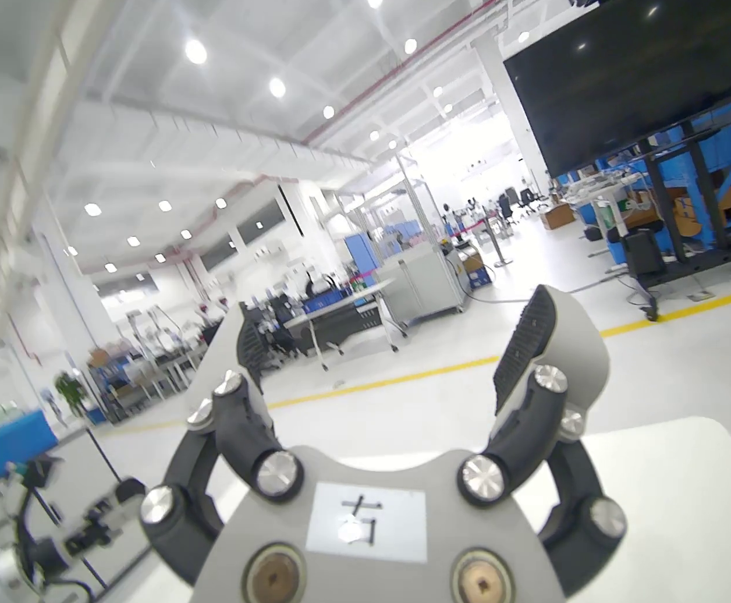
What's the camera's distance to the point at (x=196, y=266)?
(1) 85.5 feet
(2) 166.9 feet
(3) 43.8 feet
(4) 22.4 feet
(4) 22.4 feet
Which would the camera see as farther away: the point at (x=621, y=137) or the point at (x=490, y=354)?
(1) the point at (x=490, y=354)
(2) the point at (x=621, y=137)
(1) the point at (x=490, y=354)
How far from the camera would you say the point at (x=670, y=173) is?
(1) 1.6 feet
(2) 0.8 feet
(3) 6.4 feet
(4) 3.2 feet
(3) 6.4 feet
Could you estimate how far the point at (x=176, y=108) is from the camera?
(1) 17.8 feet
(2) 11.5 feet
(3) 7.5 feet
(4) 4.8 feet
(2) 11.5 feet
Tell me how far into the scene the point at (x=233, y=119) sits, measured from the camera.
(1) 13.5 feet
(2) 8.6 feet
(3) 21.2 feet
(1) 13.5 feet
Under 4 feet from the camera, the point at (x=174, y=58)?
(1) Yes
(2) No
(2) No
